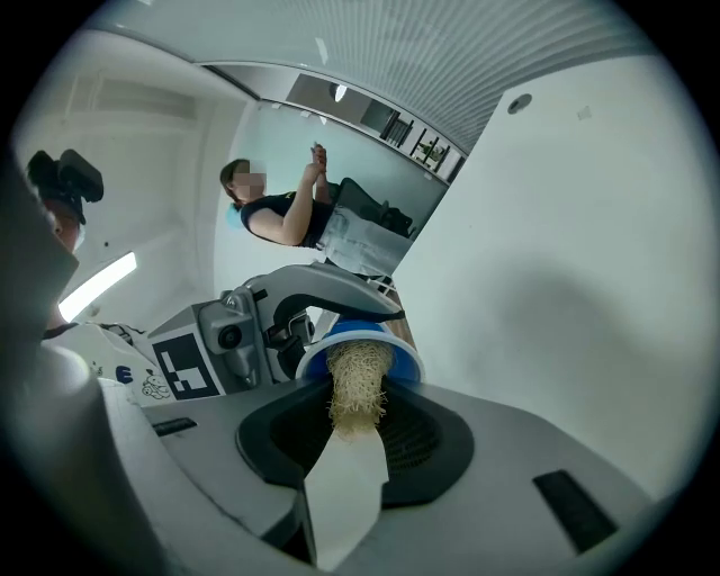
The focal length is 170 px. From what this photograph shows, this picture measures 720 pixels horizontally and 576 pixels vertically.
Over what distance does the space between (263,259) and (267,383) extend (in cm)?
218.4

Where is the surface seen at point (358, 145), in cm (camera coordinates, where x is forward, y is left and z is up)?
(137.2, 2.7, 135.4)

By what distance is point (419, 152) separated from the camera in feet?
5.003

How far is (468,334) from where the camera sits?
0.620 feet

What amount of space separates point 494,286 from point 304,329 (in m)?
0.229

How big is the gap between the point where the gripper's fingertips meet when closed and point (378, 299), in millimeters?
47

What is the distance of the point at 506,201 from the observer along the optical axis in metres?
0.183

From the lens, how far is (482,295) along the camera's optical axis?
189 mm

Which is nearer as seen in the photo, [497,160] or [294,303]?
[294,303]

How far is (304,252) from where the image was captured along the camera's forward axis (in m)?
1.898

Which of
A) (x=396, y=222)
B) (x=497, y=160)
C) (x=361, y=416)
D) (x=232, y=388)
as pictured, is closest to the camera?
(x=361, y=416)

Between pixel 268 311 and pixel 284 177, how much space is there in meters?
1.928

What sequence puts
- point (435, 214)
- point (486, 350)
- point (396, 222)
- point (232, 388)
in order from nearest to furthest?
point (232, 388), point (486, 350), point (435, 214), point (396, 222)

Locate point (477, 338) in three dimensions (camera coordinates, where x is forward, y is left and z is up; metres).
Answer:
(0.175, -0.139, -0.063)

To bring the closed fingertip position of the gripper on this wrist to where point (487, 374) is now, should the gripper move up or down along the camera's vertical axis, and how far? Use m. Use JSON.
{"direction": "down", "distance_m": 0.042}

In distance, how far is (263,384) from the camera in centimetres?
12.2

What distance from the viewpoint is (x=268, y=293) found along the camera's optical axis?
0.117 meters

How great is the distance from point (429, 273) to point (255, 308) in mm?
291

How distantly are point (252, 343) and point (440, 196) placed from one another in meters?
2.038

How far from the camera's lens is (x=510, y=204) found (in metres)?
0.177

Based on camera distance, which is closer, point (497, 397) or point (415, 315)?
point (497, 397)

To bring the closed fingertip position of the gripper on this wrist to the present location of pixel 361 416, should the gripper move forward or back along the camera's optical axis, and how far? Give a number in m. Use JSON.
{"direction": "back", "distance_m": 0.027}

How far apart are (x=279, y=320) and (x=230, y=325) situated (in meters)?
0.037

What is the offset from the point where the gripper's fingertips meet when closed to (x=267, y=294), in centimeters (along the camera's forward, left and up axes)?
(1.2, 6.4, 4.6)

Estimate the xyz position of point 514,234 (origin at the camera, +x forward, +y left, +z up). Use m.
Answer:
(0.163, -0.191, 0.063)

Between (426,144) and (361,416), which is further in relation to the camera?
(426,144)

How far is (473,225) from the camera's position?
23.9 cm
